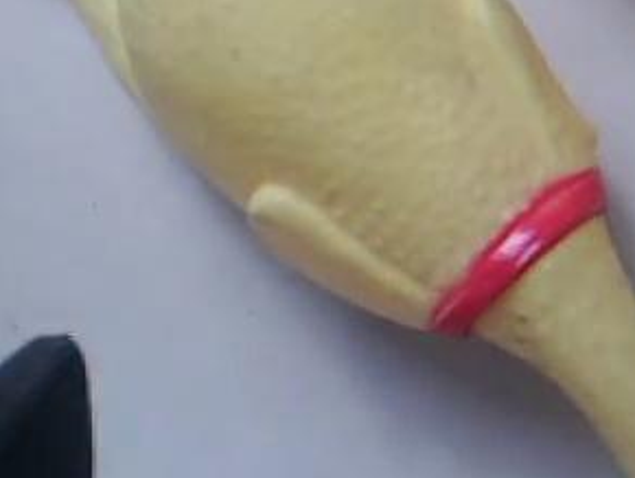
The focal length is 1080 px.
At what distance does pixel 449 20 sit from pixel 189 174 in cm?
10.0

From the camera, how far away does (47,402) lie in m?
0.11

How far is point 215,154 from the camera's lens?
0.26 meters

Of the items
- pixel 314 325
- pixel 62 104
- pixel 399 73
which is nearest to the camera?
pixel 399 73

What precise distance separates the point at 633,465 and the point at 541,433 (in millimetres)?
39

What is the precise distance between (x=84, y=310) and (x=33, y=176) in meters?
0.04

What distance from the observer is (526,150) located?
9.38 inches

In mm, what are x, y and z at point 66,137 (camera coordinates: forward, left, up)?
(313, 72, 29)

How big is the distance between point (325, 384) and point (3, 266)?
9.8cm

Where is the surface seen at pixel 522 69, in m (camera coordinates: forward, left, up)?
(0.237, -0.046, 0.038)

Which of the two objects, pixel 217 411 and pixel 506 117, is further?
pixel 217 411

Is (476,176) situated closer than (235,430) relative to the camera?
Yes

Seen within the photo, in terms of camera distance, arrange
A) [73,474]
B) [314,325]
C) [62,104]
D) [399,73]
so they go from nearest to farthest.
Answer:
1. [73,474]
2. [399,73]
3. [314,325]
4. [62,104]

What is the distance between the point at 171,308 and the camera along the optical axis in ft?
0.98

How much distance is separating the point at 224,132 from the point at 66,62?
0.289 feet

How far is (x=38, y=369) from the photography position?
110mm

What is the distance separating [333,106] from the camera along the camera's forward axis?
0.778ft

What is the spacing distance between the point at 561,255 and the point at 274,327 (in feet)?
0.29

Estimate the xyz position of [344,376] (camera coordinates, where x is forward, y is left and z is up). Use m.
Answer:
(0.288, -0.007, -0.035)

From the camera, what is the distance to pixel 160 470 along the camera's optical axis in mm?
296

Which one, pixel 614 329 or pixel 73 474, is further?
pixel 614 329

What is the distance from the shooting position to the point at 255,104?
0.24 m

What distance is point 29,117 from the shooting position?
31.6 centimetres
